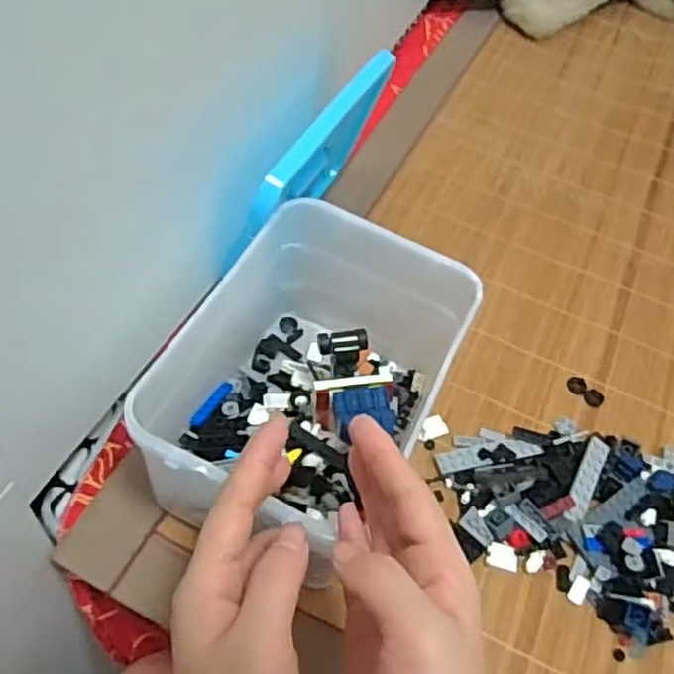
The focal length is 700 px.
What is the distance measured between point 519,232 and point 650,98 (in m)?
0.331

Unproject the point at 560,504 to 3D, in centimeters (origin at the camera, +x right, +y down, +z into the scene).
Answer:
(15.5, 11.6, 48.9)

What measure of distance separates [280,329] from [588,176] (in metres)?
0.397

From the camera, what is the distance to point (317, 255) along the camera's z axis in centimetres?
51.8

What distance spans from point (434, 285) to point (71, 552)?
29.3cm

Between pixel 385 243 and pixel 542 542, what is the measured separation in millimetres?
228

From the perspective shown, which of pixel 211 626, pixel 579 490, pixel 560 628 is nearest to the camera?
pixel 211 626

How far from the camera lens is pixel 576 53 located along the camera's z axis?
0.907 meters

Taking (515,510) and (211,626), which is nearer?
(211,626)

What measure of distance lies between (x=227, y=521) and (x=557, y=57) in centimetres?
80.3

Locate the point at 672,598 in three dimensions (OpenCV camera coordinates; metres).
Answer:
(0.222, 0.172, 0.464)

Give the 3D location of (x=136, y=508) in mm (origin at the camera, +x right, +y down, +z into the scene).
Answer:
(-133, 114, 464)

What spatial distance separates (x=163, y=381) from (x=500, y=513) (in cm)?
24.3

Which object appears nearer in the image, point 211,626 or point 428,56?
point 211,626

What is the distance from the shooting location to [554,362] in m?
0.585

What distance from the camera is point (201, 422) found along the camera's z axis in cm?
48.0

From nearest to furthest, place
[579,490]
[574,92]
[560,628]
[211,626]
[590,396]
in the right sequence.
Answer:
[211,626], [560,628], [579,490], [590,396], [574,92]

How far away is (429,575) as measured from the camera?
0.931 feet

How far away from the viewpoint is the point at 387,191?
68.1 centimetres

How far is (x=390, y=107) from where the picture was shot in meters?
0.774

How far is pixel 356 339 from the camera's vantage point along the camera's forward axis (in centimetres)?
44.6

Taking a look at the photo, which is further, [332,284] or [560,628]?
[332,284]

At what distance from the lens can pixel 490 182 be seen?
0.724 metres
